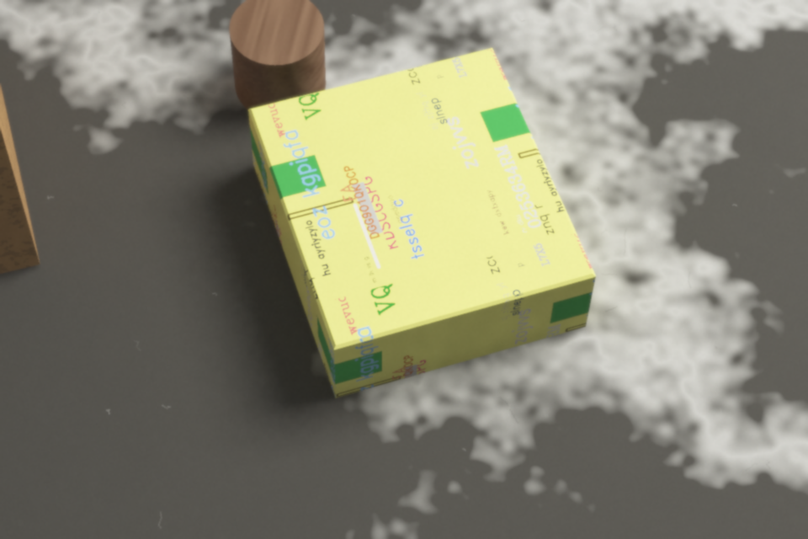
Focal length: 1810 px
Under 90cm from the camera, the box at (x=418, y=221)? yes
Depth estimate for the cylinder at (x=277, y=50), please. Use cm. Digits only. 53.9
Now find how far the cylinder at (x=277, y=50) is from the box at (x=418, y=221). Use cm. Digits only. 7.4
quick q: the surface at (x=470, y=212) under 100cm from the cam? yes
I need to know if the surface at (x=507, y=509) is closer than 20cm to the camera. no
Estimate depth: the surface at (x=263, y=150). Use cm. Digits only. 51.8
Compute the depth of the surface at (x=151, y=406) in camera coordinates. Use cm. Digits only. 50.6
